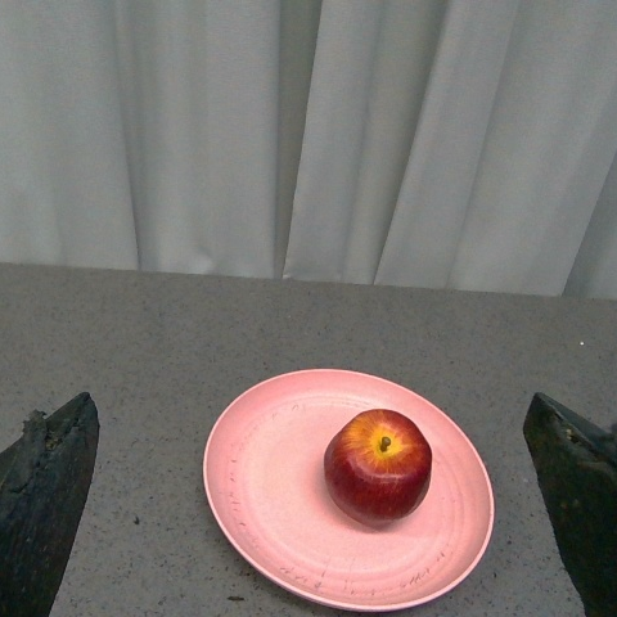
Is the apple leftwards compared to the claw?
=> no
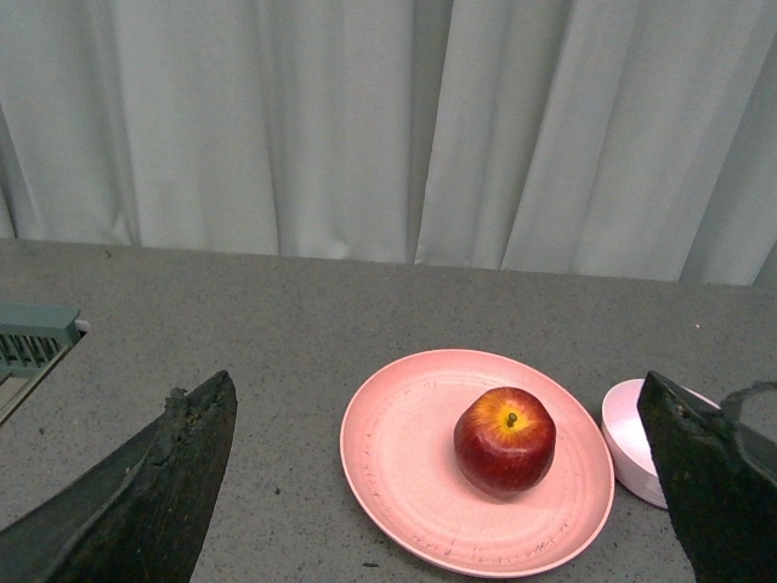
Is the apple leftwards compared to the claw?
=> no
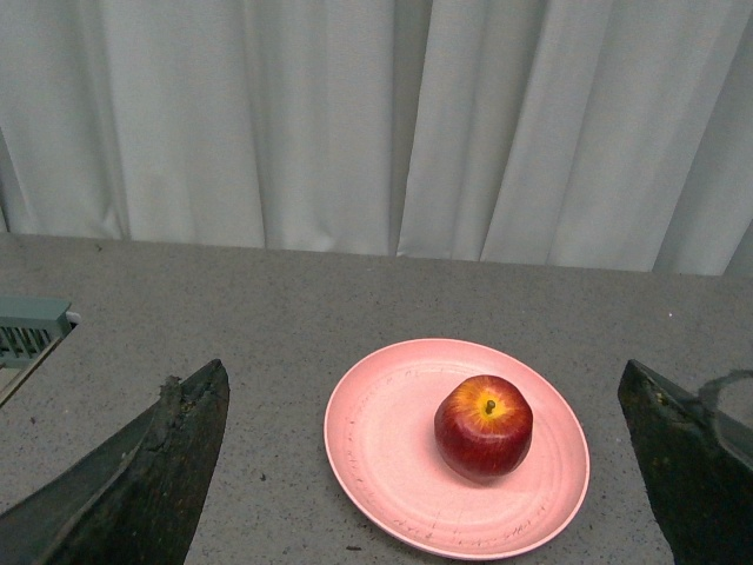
Is the apple leftwards compared to the claw?
=> no
